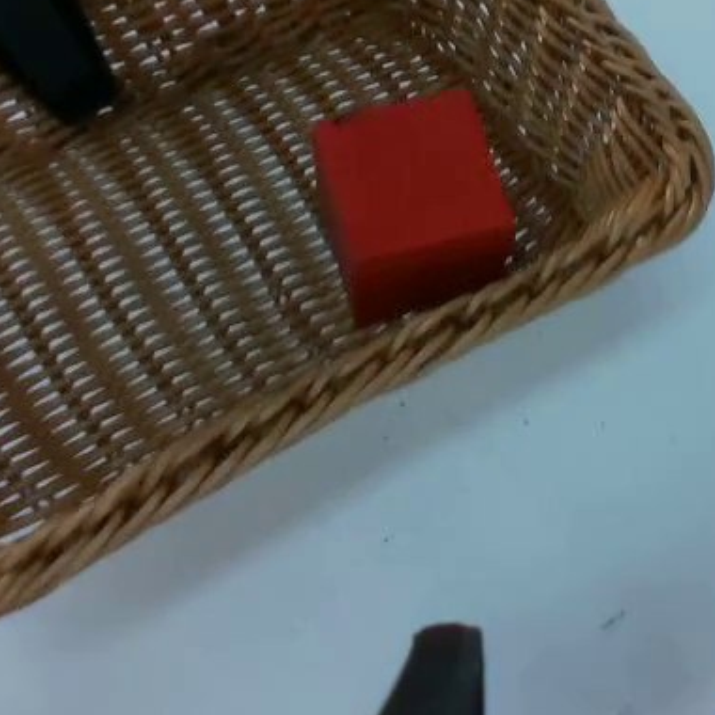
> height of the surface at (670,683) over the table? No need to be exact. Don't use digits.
Zero centimetres
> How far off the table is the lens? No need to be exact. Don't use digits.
Forty-five centimetres
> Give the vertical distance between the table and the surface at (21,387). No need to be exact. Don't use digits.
Four centimetres
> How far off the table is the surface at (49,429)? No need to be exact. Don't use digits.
Four centimetres
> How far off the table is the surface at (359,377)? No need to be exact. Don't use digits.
Sixteen centimetres
